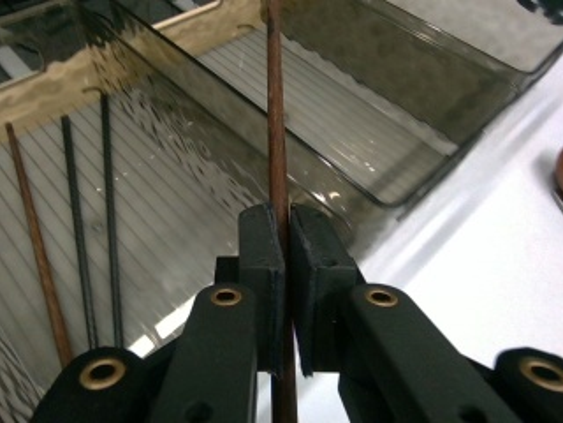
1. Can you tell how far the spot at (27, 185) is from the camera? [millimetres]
roughly 248 millimetres
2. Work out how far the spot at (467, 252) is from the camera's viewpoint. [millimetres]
roughly 277 millimetres
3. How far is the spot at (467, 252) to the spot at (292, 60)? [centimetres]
roughly 23.0 centimetres
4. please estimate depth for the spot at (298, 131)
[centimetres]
roughly 31.8 centimetres
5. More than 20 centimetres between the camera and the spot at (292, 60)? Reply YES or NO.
YES
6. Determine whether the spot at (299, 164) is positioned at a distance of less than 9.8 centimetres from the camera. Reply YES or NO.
NO
